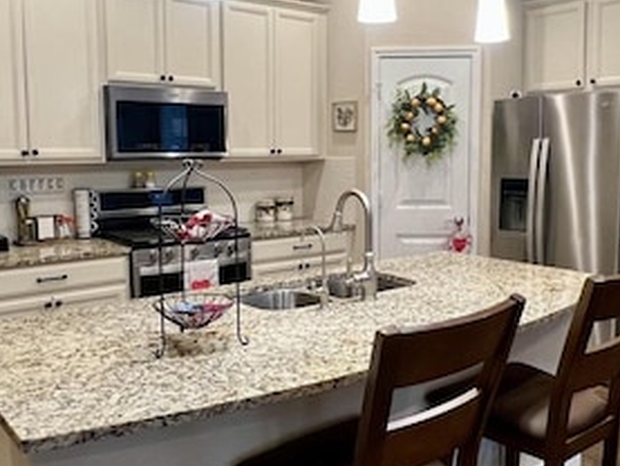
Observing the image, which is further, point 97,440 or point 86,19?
point 86,19

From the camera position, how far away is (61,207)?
3.88m

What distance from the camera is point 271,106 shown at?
430 centimetres

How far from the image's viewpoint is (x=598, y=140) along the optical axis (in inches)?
146

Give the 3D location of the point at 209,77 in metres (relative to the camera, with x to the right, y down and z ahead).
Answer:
(-0.61, -0.97, 4.01)

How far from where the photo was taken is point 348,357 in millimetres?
1635

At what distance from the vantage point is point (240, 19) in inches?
161

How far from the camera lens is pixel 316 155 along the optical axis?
454cm

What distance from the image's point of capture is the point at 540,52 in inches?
171

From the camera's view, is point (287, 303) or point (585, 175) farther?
point (585, 175)

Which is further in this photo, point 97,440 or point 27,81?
point 27,81

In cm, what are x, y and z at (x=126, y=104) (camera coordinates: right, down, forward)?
(-102, -73, 364)

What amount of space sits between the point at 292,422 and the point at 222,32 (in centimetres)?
288

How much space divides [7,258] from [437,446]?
8.21 feet

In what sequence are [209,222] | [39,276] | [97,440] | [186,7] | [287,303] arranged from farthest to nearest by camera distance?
[186,7], [39,276], [287,303], [209,222], [97,440]

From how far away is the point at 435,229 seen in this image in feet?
14.2

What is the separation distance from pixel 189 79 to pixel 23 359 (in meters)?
2.61

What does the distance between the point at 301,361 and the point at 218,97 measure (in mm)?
2676

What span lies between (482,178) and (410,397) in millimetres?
2465

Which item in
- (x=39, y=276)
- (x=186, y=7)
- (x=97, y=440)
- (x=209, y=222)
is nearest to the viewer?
(x=97, y=440)

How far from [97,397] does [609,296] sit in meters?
1.31

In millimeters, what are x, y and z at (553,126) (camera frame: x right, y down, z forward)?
(1517, -662, 3899)

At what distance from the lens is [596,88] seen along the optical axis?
405 centimetres
